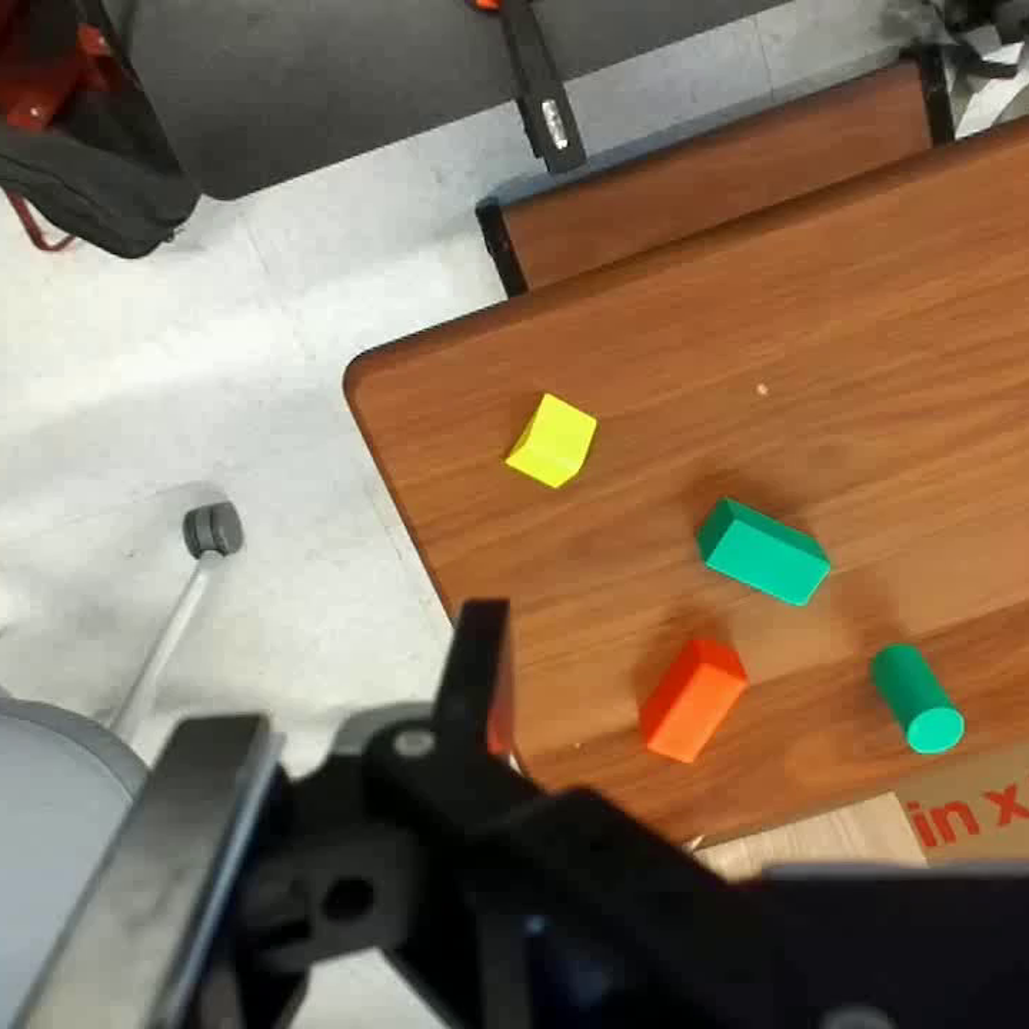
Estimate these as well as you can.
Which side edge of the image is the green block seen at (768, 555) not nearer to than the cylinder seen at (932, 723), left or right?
Right.
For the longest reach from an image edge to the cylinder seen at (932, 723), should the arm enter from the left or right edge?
Left.
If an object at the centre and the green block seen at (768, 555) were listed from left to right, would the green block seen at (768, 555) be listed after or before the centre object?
After.
